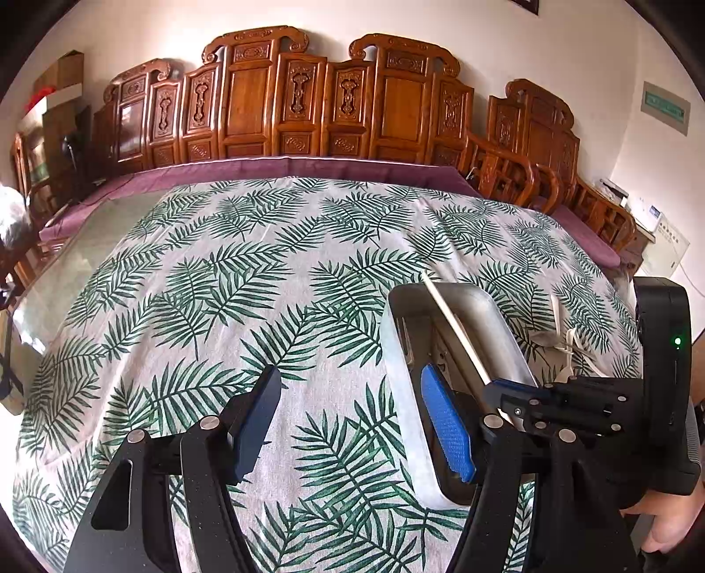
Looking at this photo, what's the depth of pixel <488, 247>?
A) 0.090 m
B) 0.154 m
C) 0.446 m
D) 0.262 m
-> C) 0.446 m
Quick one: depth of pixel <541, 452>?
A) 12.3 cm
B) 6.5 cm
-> B) 6.5 cm
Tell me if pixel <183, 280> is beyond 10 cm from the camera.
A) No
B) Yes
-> B) Yes
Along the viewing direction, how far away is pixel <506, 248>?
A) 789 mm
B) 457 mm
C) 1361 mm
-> B) 457 mm
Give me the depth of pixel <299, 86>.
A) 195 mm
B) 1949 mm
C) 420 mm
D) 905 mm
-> D) 905 mm
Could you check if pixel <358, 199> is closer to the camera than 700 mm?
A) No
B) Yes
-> B) Yes
